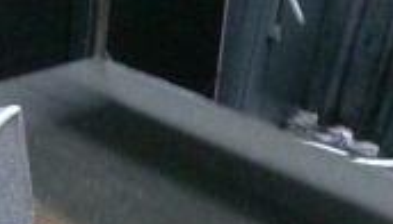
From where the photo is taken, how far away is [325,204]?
0.28 meters

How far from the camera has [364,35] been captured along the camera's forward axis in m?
1.89

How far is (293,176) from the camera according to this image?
29.9 cm

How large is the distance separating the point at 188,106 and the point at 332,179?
12.0cm

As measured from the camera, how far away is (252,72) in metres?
1.63

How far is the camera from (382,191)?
298 millimetres

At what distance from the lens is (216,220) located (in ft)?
0.82

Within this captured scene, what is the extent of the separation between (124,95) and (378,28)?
1.68 m

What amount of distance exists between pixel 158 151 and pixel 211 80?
1.41 meters

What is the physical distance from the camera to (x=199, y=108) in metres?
0.37

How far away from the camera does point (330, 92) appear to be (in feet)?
6.68

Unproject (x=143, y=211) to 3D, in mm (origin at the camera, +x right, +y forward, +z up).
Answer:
(-26, 249, -49)

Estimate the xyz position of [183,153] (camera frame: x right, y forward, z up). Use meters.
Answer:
(-0.007, 0.305, -0.025)

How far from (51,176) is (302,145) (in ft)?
0.54

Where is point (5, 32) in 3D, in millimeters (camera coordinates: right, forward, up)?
(-451, 1195, 188)

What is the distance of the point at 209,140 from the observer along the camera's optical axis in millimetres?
326
